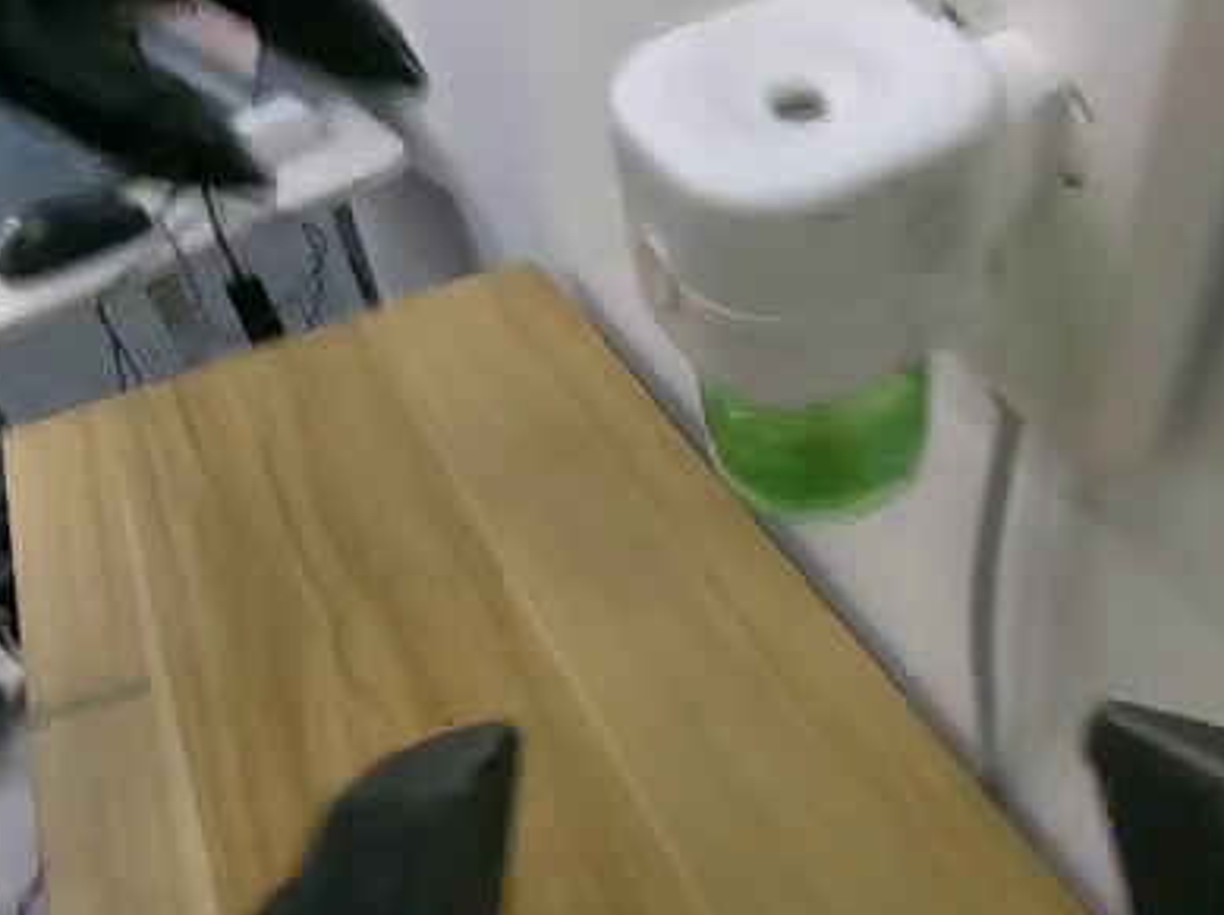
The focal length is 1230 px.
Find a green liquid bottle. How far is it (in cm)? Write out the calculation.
Location: (835, 466)
Edges: (719, 452), (927, 437)
Size in the image = √((927 − 719)² + (452 − 437)²) = 209 px
True size ≈ 3.8 cm
Depth = focal length × true size ÷ size in the image = 1230 × 3.8 ÷ 209 = 22.4 cm
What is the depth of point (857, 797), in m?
0.41
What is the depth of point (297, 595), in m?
0.52
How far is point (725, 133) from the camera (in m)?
0.18
